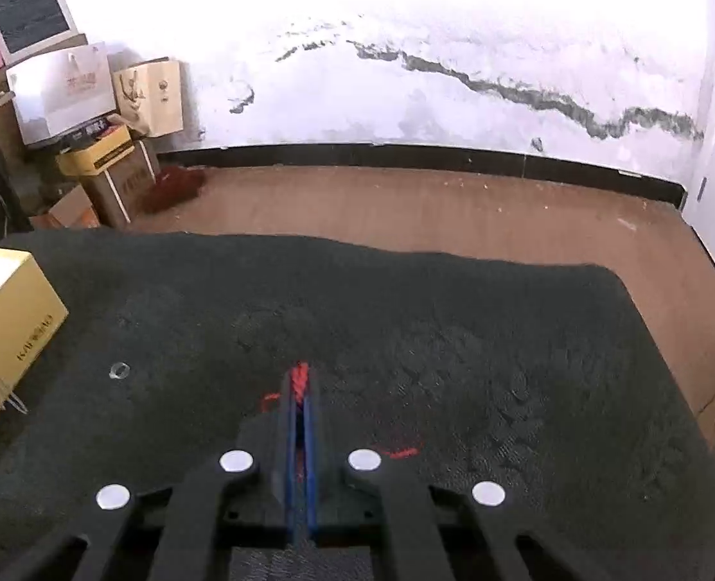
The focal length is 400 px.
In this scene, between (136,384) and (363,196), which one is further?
(363,196)

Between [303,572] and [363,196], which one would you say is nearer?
[303,572]

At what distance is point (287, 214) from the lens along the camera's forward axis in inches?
54.50

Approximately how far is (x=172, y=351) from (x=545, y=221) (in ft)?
4.163

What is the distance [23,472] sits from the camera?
0.258 meters

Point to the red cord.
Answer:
[300,379]

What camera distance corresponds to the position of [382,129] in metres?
1.488

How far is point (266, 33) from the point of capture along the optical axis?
50.05 inches

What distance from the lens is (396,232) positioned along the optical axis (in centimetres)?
126.4

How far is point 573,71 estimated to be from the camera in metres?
1.136

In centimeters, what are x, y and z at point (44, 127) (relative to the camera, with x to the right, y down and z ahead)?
(-114.4, -62.3, 103.2)

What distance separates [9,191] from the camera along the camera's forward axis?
0.832 m

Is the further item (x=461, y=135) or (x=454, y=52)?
(x=461, y=135)

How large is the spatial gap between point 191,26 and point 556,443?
1774 mm

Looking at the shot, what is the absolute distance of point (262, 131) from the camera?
1.587 m

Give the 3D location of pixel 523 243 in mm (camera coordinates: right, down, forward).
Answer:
(538, -147, 1186)

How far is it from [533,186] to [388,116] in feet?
2.098

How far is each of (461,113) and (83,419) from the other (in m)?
1.499
